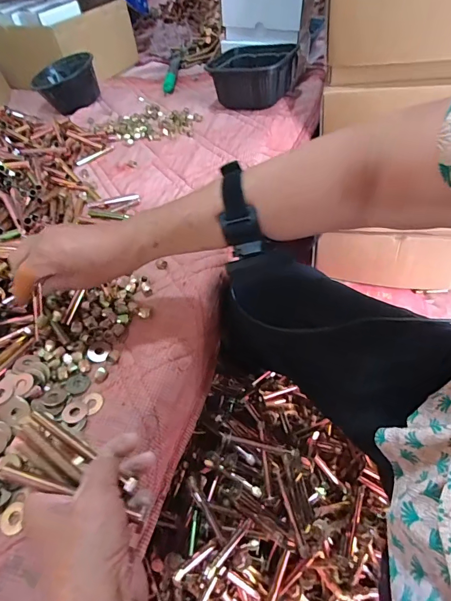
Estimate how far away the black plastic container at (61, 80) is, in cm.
88.6
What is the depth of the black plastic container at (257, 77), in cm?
77.4
